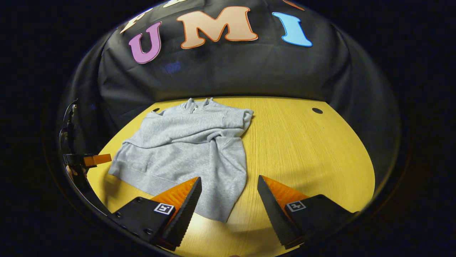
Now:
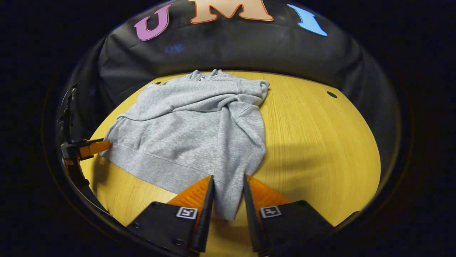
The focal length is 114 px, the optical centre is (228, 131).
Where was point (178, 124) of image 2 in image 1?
[176, 153]
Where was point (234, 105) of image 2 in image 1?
[218, 139]
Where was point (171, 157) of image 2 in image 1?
[173, 179]
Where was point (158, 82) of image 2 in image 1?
[157, 109]
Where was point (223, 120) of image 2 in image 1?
[211, 152]
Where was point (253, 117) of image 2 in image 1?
[234, 148]
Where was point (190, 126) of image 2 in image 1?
[185, 156]
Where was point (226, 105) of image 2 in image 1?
[213, 138]
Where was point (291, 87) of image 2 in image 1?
[275, 110]
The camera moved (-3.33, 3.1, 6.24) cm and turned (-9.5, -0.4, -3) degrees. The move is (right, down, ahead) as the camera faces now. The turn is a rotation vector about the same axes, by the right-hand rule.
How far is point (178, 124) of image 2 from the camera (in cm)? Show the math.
In image 1: (176, 153)
Lens distortion: too large to triangulate
Depth by eye ≈ 22.2 cm
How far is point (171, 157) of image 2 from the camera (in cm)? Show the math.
In image 1: (173, 179)
Lens distortion: too large to triangulate
Depth by eye ≈ 16.8 cm
